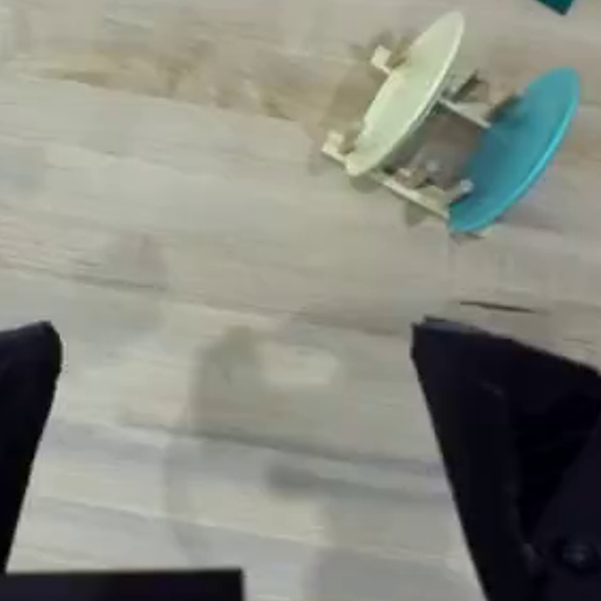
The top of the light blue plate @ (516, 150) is 10.9 cm above the table.
